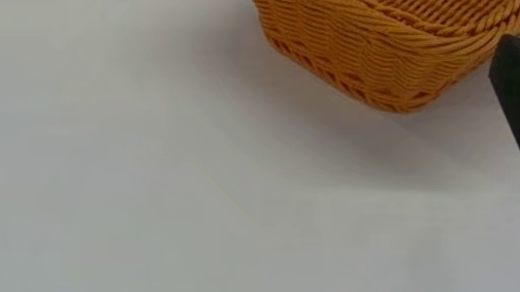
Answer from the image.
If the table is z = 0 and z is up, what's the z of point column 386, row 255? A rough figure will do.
0 mm.

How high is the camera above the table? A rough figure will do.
280 mm.

